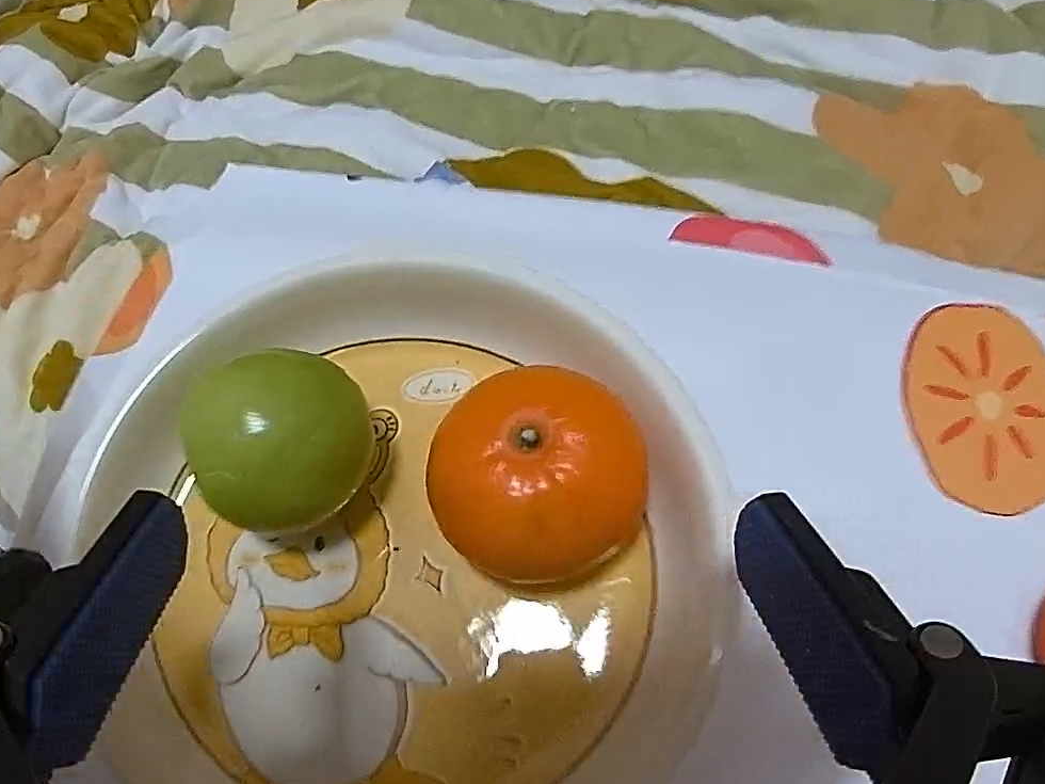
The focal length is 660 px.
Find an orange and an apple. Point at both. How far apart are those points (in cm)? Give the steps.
Orange: at (536, 475), depth ≈ 14.8 cm
Apple: at (275, 443), depth ≈ 16.6 cm
Offset across the image ≈ 6.6 cm
Depth offset = 16.6 - 14.8 = 1.8 cm
Total distance = √(offset across the image² + depth offset²) = √(6.6² + 1.8²) = 6.8 cm
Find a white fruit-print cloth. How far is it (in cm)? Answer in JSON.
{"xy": [987, 405], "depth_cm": 17.4}
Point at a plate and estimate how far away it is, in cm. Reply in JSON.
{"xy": [689, 437], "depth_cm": 16.2}
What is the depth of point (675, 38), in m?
0.568
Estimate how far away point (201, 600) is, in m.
0.185
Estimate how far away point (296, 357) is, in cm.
17.7
